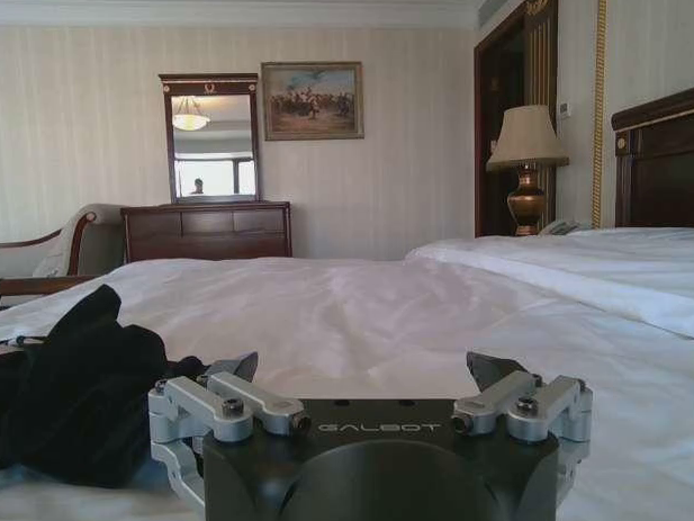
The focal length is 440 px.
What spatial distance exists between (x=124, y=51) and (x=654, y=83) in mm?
3419

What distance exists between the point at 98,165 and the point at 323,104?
5.937 ft

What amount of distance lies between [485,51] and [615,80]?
1.552m

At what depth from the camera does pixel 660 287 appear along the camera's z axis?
1.966 ft

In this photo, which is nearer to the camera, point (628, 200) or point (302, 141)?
point (628, 200)

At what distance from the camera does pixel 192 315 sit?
714 millimetres

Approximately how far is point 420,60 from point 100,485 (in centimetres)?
380.0

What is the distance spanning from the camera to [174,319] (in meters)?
0.692

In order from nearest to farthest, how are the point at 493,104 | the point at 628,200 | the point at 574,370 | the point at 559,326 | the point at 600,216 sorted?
the point at 574,370, the point at 559,326, the point at 628,200, the point at 600,216, the point at 493,104

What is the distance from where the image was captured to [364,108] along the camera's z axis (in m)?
3.551

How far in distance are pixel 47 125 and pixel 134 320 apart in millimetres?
3437

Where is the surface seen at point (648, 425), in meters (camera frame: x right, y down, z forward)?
(0.230, 0.126, 0.336)

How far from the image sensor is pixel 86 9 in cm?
324.1

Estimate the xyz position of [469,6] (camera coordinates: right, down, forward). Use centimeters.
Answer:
(99.4, -206.4, 355.6)

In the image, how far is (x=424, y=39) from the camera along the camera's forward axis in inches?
139.63

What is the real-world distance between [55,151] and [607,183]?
12.139 ft

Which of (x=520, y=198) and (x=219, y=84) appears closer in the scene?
(x=520, y=198)

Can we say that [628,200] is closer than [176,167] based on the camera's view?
Yes

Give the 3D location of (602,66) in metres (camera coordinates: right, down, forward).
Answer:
(1.236, -0.938, 2.128)

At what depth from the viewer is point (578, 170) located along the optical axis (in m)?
2.336

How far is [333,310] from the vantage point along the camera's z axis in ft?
2.402

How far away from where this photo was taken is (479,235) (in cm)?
362.7

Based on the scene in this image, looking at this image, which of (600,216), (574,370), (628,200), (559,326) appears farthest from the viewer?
(600,216)
